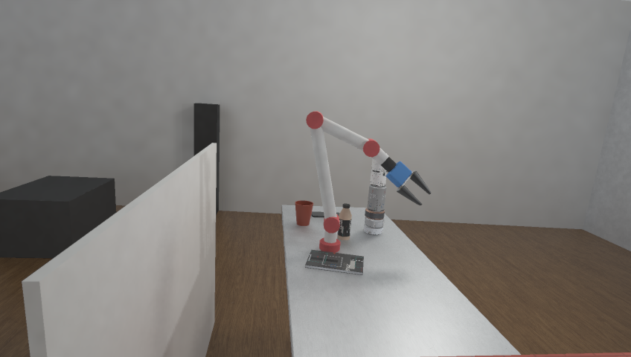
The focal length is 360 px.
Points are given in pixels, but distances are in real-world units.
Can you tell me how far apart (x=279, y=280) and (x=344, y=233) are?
4.079 feet

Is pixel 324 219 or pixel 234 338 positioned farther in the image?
pixel 234 338

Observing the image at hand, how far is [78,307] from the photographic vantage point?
0.541 m

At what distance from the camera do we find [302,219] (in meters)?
1.603

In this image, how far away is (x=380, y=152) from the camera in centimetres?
131.0

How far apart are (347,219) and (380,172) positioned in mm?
244

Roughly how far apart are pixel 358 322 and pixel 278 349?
1.094 metres

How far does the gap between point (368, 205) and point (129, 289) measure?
1.025m

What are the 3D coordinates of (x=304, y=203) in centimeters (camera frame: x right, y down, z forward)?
(-5.0, 11.5, 166.2)

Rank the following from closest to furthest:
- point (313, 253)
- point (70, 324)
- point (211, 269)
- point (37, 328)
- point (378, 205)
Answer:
point (37, 328)
point (70, 324)
point (313, 253)
point (378, 205)
point (211, 269)

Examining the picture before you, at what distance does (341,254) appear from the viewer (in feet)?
4.318

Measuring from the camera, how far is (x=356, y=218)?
1.781m

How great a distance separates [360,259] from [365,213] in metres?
0.326

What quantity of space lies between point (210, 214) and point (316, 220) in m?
0.515

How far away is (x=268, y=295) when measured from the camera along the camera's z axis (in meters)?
2.349

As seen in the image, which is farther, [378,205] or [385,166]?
[378,205]

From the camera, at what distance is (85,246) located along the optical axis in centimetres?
55.5

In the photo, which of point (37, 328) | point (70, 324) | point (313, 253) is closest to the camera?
point (37, 328)

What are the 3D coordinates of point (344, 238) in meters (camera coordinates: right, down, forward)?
(0.121, 0.247, 1.481)

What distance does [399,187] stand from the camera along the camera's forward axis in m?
1.311

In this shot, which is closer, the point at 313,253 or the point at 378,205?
the point at 313,253

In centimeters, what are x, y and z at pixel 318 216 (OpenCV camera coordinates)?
(1.6, 18.7, 174.9)

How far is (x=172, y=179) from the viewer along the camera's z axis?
1.028m
